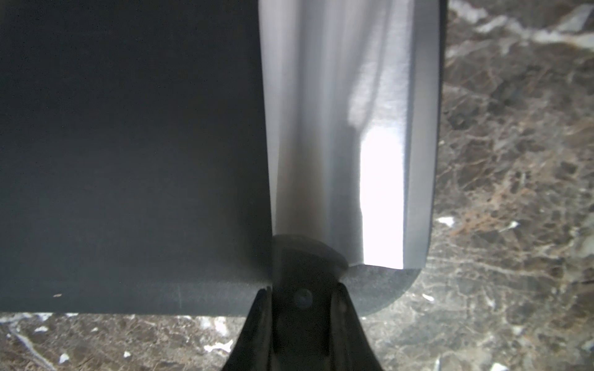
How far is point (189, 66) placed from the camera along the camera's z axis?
0.320 feet

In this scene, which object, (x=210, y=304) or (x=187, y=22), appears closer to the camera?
(x=187, y=22)

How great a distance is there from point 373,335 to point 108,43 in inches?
7.81

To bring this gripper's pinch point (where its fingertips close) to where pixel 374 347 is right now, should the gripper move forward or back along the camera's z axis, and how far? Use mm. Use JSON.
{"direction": "forward", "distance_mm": 26}

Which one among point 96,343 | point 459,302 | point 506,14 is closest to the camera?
point 506,14

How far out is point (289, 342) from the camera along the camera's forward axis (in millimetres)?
79

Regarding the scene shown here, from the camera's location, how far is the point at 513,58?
0.092 metres

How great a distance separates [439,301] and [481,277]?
24 millimetres

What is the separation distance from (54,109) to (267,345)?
0.480ft

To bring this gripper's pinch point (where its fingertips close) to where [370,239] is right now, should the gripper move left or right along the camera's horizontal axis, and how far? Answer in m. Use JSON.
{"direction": "right", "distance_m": 0.040}

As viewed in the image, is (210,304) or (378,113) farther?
(210,304)

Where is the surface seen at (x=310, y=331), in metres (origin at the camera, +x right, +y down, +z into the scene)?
(0.006, 0.053, 0.078)

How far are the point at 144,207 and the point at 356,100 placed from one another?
0.393 feet

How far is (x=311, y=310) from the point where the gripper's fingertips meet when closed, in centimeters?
1.7

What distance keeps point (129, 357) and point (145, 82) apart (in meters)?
0.159

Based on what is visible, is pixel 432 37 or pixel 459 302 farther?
pixel 459 302

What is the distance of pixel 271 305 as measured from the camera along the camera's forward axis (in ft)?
0.270

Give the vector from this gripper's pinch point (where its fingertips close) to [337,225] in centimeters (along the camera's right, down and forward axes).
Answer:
(2.2, -3.0, 1.1)

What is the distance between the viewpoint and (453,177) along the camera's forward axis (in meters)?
0.101

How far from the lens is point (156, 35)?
0.096 meters

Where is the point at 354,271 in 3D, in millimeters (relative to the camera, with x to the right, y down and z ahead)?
(32, 45, 111)

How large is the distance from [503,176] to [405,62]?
0.230 feet

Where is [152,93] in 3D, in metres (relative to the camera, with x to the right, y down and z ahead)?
(-0.069, -0.040, 0.101)

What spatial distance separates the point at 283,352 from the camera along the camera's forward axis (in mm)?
78

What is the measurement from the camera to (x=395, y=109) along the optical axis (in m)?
0.096

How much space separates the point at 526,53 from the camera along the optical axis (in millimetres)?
91

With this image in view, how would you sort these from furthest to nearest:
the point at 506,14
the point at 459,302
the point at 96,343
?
1. the point at 96,343
2. the point at 459,302
3. the point at 506,14
